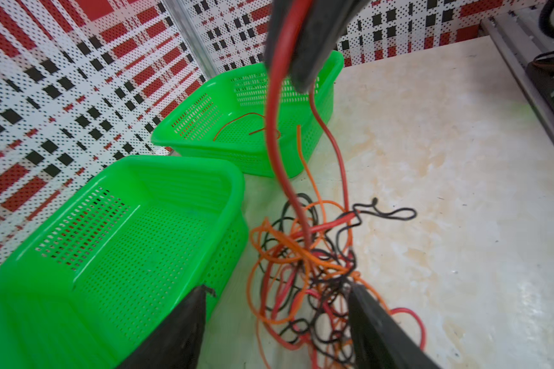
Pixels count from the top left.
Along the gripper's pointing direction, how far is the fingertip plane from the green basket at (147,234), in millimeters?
The approach-axis offset between the TCP and the green basket at (147,234) is 246 millimeters.

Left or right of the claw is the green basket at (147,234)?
Horizontally, the green basket at (147,234) is offset from the gripper to the left.

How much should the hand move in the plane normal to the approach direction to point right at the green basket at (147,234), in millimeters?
The alignment correction needed for the green basket at (147,234) in the tool frame is 235 millimeters left and 182 millimeters down.

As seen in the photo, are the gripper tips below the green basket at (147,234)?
Yes.

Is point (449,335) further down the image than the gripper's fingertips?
Yes.

